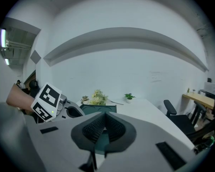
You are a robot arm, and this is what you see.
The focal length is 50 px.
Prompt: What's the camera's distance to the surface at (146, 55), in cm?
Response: 48.2 centimeters

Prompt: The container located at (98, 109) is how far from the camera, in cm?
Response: 31.0 centimeters

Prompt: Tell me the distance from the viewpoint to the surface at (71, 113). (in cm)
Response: 17.4 centimeters

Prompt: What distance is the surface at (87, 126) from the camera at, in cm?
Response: 6.0 centimeters

